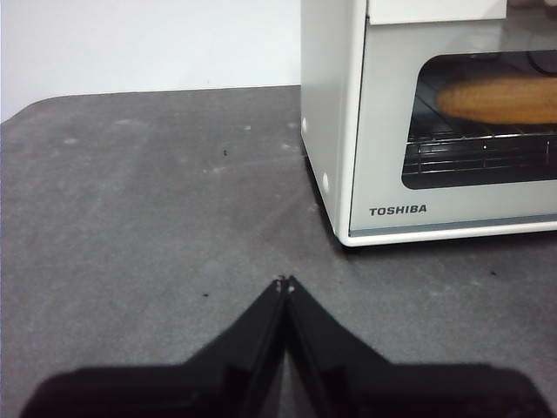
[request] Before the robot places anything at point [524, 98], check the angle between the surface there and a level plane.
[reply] About 88°
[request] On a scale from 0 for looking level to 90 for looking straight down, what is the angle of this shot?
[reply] About 33°
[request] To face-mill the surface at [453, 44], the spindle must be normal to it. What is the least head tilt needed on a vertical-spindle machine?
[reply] About 86°
